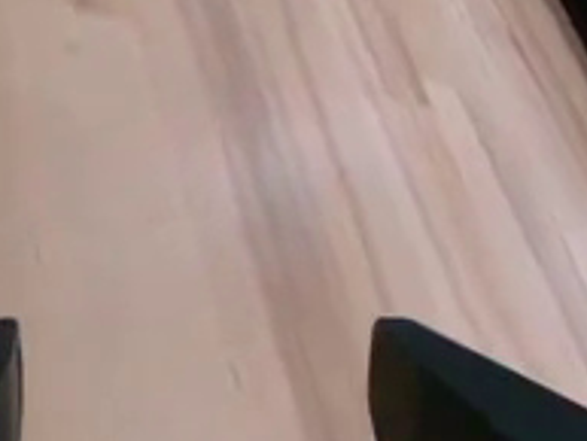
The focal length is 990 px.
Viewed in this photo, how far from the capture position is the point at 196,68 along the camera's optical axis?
305mm

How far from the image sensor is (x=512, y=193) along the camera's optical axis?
1.289ft

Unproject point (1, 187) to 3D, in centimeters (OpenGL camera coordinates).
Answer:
(-7.1, 0.8, -23.0)

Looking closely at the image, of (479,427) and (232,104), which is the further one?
(232,104)

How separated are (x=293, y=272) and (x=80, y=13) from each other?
0.098m

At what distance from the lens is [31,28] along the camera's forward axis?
26.4cm

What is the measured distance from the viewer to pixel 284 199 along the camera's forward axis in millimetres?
301

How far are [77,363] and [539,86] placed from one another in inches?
11.87

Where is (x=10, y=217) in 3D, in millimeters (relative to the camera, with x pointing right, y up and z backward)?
(-68, 1, -227)

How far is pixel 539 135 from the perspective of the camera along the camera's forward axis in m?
0.435

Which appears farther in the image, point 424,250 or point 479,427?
point 424,250

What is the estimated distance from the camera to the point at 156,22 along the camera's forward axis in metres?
0.302

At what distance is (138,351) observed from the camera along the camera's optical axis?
234 millimetres

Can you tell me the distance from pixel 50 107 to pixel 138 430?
0.089 m

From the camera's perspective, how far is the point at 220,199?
28.2cm

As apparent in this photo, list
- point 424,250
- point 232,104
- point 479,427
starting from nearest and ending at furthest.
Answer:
point 479,427 → point 232,104 → point 424,250

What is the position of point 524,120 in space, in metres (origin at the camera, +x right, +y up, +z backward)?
(0.094, 0.043, -0.434)

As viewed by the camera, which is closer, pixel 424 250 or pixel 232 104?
pixel 232 104

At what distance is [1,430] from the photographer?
0.085m

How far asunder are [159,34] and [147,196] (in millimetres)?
64

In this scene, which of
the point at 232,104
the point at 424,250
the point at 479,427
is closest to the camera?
the point at 479,427

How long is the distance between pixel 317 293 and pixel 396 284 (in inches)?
1.44

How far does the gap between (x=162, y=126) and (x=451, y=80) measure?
167 millimetres
